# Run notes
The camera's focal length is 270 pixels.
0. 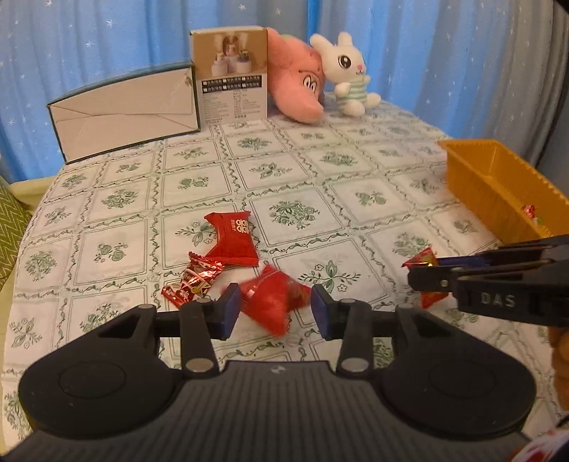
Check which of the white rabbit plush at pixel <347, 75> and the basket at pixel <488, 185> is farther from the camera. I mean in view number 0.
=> The white rabbit plush
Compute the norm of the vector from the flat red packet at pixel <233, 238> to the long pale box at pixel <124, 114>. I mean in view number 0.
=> 13 inches
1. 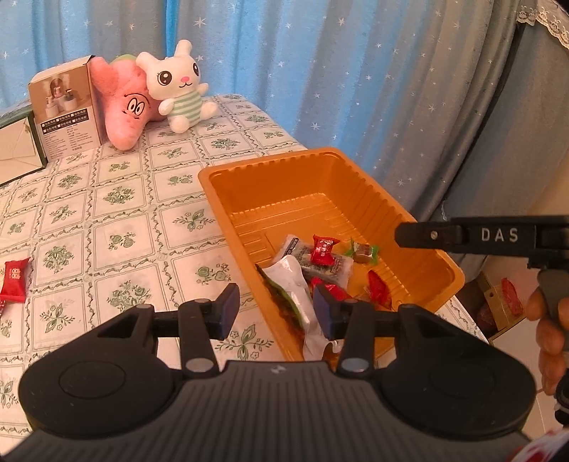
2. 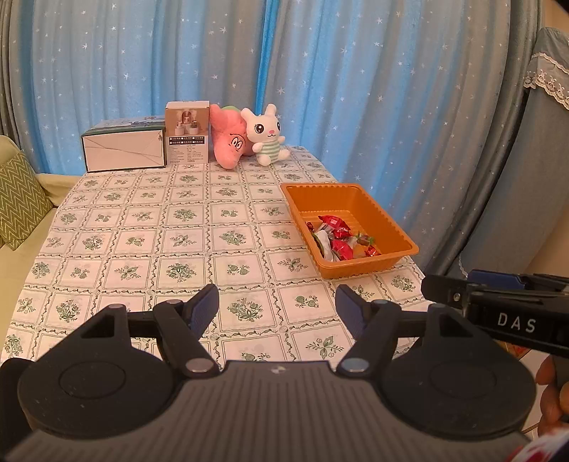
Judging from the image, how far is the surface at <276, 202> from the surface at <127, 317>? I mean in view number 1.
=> 12 inches
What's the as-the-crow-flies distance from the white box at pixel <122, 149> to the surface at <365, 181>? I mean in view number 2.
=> 38 inches
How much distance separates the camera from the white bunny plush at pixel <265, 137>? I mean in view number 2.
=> 31 inches
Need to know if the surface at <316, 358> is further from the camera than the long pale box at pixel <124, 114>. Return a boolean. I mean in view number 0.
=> False
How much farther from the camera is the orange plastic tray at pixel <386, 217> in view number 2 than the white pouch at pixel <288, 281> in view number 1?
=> 11 inches
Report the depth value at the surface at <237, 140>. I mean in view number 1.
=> 19 inches
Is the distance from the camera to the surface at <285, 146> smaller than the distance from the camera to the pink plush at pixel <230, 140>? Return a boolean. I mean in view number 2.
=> False
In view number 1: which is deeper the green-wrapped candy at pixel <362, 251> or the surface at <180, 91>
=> The surface at <180, 91>
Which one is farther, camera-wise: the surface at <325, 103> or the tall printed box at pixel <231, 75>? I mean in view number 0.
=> The surface at <325, 103>
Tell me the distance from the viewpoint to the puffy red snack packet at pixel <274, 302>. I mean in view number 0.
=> 6 inches
